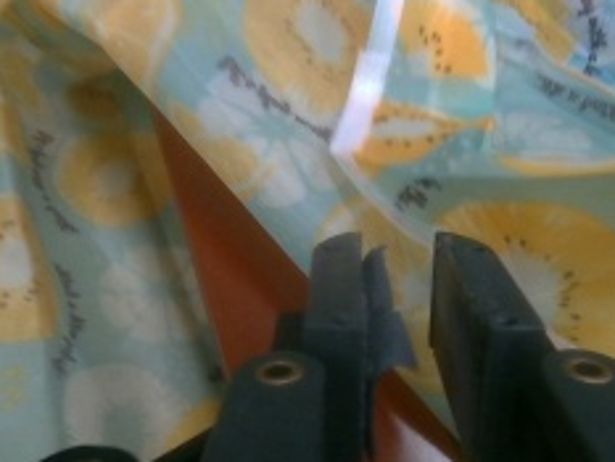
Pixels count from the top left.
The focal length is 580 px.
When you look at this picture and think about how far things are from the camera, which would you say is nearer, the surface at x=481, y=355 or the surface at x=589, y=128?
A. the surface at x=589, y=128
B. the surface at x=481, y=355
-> B
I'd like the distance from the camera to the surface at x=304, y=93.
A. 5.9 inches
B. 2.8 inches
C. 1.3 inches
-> A
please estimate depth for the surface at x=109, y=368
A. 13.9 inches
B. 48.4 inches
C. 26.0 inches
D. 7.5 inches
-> D
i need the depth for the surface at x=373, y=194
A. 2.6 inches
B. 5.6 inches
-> B
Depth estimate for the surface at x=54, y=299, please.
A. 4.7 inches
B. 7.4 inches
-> B
